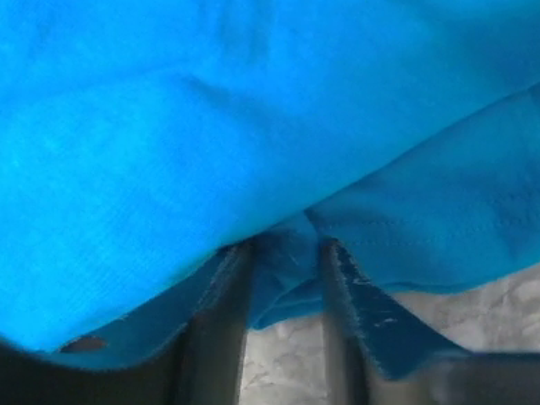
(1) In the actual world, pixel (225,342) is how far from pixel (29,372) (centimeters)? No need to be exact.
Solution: 7 cm
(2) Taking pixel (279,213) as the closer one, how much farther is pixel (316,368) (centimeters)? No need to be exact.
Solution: 3 cm
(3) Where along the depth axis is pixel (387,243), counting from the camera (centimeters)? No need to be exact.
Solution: 15 cm
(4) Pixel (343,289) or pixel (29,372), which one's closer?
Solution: pixel (29,372)
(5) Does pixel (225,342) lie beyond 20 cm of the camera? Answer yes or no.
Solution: no
